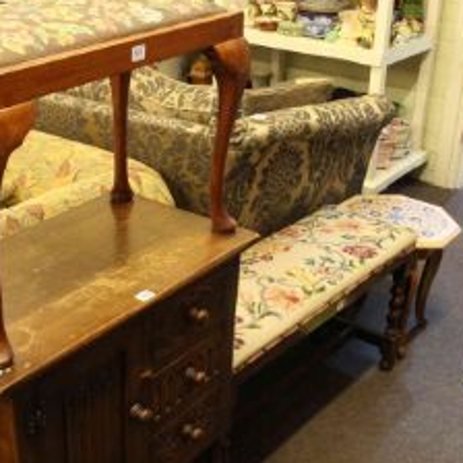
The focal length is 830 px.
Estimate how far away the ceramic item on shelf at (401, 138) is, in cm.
401.2
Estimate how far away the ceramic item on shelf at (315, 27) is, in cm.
362.9
